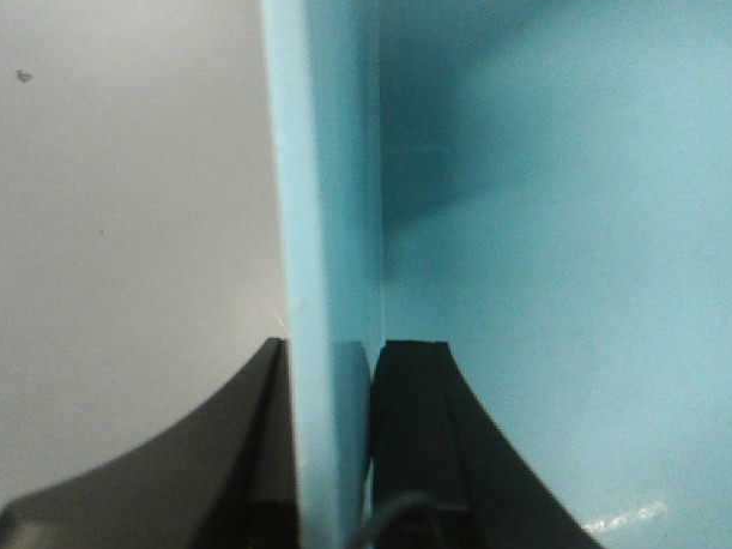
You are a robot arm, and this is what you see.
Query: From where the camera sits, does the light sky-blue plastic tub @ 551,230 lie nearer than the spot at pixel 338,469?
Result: no
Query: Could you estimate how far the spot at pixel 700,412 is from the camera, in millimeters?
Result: about 200 millimeters
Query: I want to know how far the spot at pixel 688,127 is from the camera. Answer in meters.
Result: about 0.183 meters
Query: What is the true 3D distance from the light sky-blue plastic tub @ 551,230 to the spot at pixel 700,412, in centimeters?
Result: about 7.7 centimeters
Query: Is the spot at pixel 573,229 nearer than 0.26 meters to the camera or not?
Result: yes
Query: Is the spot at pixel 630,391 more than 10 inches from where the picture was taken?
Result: no
